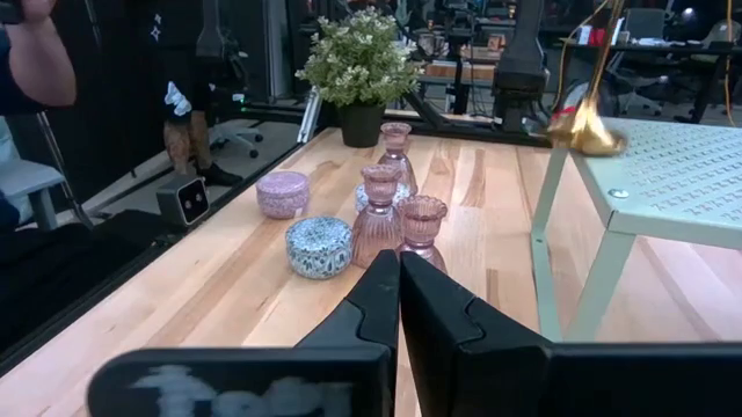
- Which one is more in the foreground, the squat round pink-lilac patterned holder near x=282, y=185 or the gold candle stick holder near x=577, y=132?
- The gold candle stick holder.
- How about the squat round pink-lilac patterned holder near x=282, y=185, does it exceed 13 cm across?
- No.
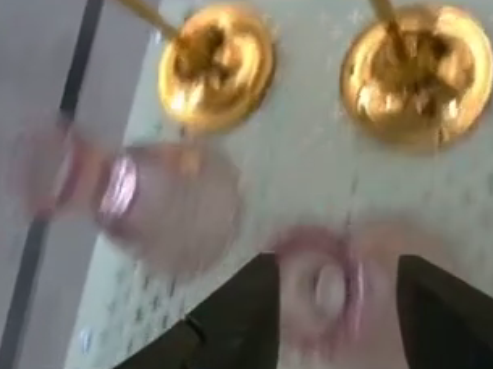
- How about the gold holder near x=414, y=97, does it exceed 3 cm across?
- Yes.
